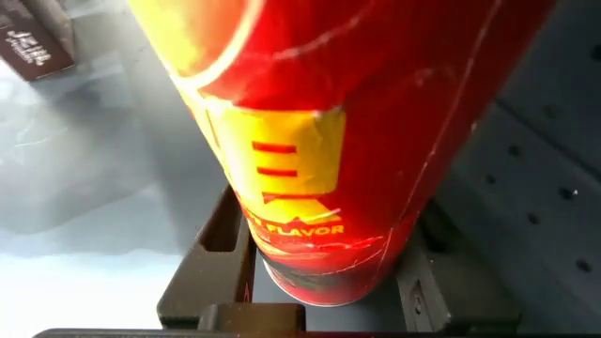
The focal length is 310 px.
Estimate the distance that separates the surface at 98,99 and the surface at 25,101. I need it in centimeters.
6.4 cm
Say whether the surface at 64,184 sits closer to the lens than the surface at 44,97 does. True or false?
True
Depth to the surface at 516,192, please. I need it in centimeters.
14.5 cm
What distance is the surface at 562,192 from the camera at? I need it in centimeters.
12.5 cm
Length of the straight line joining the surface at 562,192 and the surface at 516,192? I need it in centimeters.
2.1 cm
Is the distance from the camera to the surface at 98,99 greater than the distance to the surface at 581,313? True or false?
True
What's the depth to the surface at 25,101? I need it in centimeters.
24.9 cm
